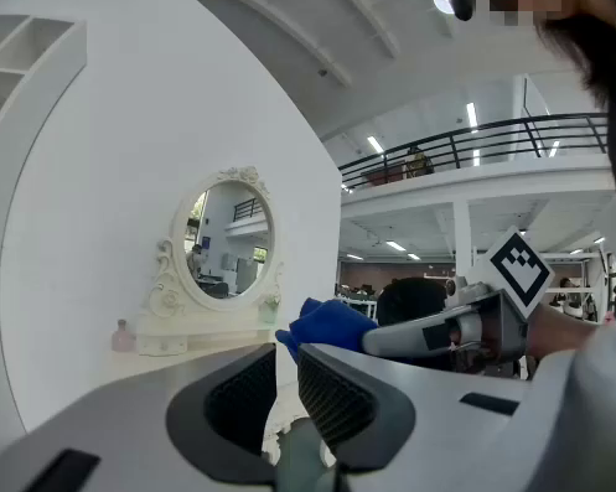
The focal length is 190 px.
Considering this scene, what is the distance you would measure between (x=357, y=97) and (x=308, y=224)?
4337 mm

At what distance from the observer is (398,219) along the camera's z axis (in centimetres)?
380.2

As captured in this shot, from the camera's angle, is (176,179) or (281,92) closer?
(176,179)

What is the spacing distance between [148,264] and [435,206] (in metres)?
3.547

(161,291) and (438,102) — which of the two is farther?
(438,102)

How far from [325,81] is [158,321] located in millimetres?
5351

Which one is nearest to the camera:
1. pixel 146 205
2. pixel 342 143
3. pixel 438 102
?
pixel 146 205

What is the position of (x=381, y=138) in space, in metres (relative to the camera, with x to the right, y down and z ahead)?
(1.891, -2.751, 4.285)

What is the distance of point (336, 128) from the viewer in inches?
168.31

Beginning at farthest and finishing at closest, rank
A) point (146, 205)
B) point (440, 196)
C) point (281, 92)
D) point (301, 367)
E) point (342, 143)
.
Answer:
point (342, 143)
point (440, 196)
point (281, 92)
point (146, 205)
point (301, 367)

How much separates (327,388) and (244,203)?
0.962 meters

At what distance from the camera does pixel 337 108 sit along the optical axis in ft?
13.165

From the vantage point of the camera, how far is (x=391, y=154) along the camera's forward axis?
3723mm

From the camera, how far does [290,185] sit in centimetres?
114.3

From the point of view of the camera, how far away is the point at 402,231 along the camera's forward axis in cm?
452.7

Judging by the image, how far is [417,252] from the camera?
585.8cm

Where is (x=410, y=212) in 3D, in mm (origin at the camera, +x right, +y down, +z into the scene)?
(1886, -616, 3200)

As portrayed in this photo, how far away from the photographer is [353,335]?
16.4 centimetres

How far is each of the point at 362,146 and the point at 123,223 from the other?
5.292 m

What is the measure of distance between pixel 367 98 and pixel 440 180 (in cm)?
271.4

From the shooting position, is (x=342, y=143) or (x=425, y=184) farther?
(x=342, y=143)

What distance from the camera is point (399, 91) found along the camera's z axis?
324.5 centimetres

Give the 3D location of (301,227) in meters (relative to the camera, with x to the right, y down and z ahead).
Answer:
(-0.039, -0.119, 1.188)
